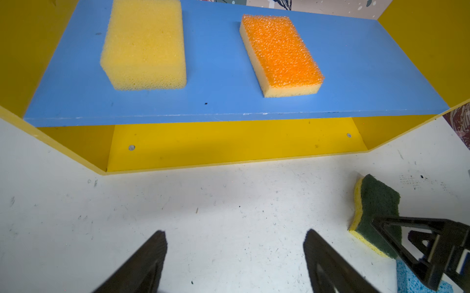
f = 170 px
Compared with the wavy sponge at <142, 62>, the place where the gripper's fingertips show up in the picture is lower.
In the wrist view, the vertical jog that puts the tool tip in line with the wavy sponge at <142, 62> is 8.2 centimeters up.
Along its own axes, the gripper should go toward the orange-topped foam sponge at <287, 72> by 5.9 centimeters to the right and 7.1 centimeters up.
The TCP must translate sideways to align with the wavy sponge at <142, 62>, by 8.0 centimeters to the left.
